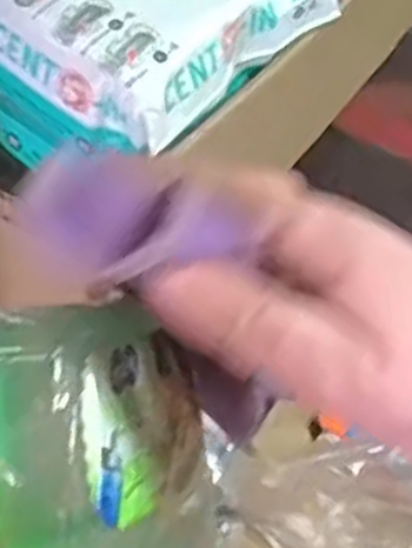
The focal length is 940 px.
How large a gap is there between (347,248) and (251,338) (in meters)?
0.046

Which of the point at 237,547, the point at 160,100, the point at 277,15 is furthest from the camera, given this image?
the point at 237,547

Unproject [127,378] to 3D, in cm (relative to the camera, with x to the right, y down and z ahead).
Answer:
(-2.7, 3.5, 32.2)

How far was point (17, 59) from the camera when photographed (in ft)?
1.704

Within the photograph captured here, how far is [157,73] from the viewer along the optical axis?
48.8cm

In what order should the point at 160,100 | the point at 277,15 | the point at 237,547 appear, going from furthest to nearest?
the point at 237,547 → the point at 277,15 → the point at 160,100

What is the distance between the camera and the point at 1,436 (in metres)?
0.284

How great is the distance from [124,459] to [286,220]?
9.4cm

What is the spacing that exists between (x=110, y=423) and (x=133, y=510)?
1.17 inches

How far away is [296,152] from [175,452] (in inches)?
32.21

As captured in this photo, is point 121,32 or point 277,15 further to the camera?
point 277,15

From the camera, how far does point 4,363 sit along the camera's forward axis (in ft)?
0.946

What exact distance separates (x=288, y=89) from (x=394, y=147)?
13.7 cm

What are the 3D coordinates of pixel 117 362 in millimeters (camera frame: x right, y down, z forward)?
(-30, 29, 316)

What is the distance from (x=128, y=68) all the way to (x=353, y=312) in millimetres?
244

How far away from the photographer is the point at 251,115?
111.2 cm

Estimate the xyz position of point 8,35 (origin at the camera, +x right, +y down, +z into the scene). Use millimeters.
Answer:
(-111, -134, 514)

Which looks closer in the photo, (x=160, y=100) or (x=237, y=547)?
(x=160, y=100)

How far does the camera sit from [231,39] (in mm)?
526

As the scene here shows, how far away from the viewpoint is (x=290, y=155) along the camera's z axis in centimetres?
113.1

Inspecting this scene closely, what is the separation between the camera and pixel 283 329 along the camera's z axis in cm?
28.4

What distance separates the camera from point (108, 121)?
1.682ft
